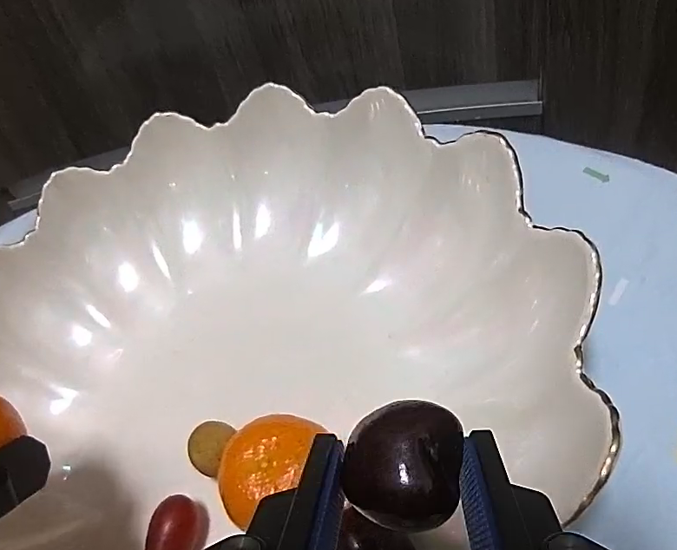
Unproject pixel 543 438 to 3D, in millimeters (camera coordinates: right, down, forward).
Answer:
(59, 47, 142)

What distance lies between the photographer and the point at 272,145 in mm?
261

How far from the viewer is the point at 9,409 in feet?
0.511

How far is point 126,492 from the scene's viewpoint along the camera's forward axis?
205 millimetres

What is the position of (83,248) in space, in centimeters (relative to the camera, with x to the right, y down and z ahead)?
(-13.5, -1.5, 26.1)

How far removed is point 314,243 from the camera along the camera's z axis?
10.06 inches

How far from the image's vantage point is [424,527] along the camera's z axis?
0.104 meters

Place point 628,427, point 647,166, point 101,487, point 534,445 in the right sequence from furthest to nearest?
point 647,166
point 101,487
point 628,427
point 534,445

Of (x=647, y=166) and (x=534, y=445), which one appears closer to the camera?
(x=534, y=445)

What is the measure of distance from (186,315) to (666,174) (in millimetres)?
256

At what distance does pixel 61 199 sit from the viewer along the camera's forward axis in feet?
0.841

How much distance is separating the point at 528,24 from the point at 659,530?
37.6 centimetres

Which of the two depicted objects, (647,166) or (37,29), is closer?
(647,166)

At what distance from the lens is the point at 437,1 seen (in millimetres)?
374

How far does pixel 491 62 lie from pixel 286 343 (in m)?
0.311

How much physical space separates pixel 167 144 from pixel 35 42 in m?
0.271

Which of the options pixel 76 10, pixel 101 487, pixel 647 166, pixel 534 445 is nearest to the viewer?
pixel 534 445

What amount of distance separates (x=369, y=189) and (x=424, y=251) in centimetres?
4.0

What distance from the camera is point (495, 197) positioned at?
194 millimetres

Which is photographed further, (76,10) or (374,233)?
(76,10)

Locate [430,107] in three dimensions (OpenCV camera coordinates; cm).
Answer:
(7.7, -14.5, 44.0)

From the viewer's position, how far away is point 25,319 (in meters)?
0.241

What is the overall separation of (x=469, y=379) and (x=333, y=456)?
0.098m
